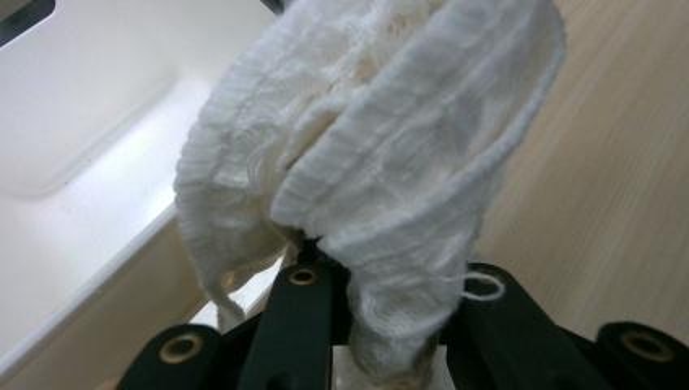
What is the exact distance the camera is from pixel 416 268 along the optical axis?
6.6 cm

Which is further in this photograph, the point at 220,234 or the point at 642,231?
the point at 642,231

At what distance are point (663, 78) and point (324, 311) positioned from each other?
0.285m

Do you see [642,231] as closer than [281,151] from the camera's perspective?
No

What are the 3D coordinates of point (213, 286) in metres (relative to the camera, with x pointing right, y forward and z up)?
(-0.034, 0.092, -0.024)

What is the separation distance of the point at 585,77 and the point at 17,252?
0.420m

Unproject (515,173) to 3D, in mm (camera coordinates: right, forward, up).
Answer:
(105, 216, 14)

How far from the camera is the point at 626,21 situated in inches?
10.06

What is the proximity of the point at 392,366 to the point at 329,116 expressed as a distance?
2.07 inches

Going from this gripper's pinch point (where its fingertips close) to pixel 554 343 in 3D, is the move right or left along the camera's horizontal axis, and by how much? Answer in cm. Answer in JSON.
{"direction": "right", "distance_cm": 2.4}

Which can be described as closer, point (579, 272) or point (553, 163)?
point (579, 272)

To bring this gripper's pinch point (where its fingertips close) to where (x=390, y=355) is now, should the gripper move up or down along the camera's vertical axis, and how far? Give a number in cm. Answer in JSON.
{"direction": "down", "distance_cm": 2.5}

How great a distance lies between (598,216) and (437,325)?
0.176 m

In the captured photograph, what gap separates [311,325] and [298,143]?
3.3cm

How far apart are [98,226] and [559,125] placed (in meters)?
0.323

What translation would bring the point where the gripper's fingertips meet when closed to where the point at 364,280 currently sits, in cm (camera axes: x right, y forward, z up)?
(-0.6, -4.6, -0.9)

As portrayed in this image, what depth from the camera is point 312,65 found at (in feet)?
0.221

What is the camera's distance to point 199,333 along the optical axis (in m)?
0.062

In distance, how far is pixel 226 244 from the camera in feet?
0.276

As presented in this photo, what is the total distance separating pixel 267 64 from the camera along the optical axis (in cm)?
6.9

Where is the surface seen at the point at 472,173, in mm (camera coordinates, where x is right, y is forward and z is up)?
(22, 60, 4)

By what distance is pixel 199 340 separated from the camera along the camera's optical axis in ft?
0.199

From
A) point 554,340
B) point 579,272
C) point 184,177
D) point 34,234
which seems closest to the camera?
point 554,340

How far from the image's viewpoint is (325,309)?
0.064 meters

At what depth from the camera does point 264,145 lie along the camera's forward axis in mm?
72

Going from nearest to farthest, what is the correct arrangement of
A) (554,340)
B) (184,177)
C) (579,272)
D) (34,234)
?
(554,340), (184,177), (579,272), (34,234)

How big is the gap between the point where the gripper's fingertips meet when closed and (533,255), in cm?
12.4
